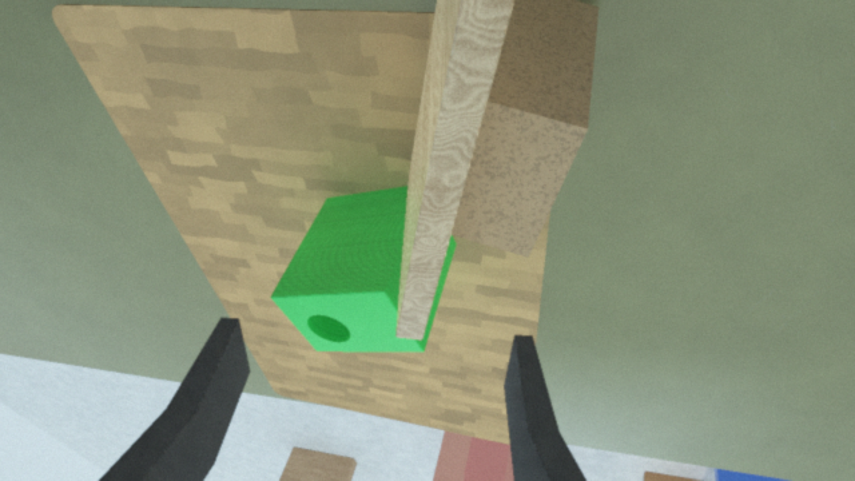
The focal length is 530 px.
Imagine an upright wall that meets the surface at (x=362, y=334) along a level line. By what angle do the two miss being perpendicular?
0°

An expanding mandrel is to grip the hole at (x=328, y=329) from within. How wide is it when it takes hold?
1.0 inches

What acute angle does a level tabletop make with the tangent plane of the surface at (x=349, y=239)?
90°

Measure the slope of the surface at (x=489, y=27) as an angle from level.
13°

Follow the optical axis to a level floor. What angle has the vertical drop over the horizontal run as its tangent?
41°

